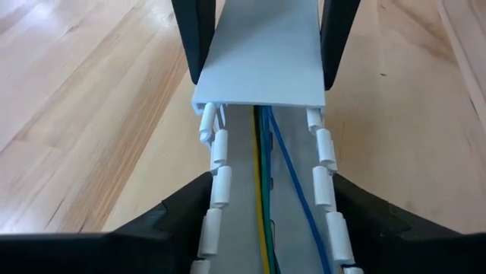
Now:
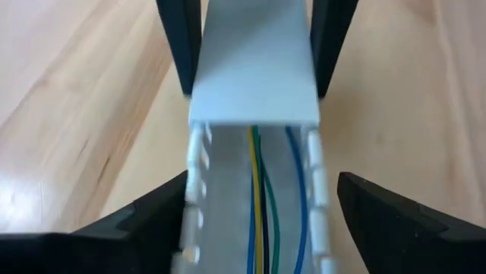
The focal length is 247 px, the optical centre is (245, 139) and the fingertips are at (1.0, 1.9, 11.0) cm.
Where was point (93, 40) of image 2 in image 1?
[83, 86]
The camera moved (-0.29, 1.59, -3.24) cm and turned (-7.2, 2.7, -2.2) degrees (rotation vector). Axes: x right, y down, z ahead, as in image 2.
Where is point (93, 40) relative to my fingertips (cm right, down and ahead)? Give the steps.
In image 1: (83, 86)
Lens distortion: small
With the camera's turn undone = (83, 86) rotated by (7.2, -2.7, 2.2) degrees = (62, 43)
Disparity in x = 62 − 93 = -31 px
Pixels from centre = 62 − 245 = -183 px
Depth = (focal length × move right − pixels from centre × move ahead) / disparity = (247 × (-0.29) − (-183) × (-3.24)) / (-31) = (-71.63 − 592.92) / (-31) = -664.55 / (-31) = 21.4 cm
Right of the camera ≈ -13.3 cm
Down from the camera ≈ -8.7 cm
From the fingertips = (right, down, depth) − fingertips = (-13.3, -8.7, 21.4) − (1.0, 1.9, 11.0) = (-14.3, -10.6, 10.4) cm
Would the fingertips close on that exact spot? no
